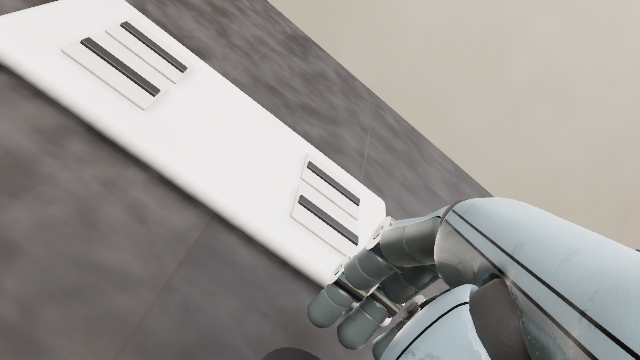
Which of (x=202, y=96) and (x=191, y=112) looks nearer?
(x=191, y=112)

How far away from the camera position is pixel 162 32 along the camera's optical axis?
15.99 inches

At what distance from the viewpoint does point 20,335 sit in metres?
0.182

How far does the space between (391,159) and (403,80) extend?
1640mm

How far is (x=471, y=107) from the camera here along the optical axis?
7.178ft

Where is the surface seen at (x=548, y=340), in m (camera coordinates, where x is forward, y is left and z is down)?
(0.083, -0.037, 0.026)

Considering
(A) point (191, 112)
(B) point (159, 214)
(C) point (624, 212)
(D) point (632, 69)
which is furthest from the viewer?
(C) point (624, 212)

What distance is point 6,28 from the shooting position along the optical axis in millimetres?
278

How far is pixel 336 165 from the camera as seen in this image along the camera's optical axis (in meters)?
0.450

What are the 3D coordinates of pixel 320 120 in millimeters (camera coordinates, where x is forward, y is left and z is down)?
(548, -1, -64)

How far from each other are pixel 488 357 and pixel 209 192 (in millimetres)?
226

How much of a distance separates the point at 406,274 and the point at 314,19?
203.5cm

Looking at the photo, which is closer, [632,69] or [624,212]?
[632,69]

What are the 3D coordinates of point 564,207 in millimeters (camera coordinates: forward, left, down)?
(2316, -1120, 126)

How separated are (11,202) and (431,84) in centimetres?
208.9

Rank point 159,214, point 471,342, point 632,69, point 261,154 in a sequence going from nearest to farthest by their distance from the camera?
1. point 471,342
2. point 159,214
3. point 261,154
4. point 632,69

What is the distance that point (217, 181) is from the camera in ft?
1.011

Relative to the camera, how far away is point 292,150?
1.348ft

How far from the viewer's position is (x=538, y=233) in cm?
10.5

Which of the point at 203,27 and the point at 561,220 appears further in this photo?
the point at 203,27

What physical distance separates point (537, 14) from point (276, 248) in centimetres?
203.1

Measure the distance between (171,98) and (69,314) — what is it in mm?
179

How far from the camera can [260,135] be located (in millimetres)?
392
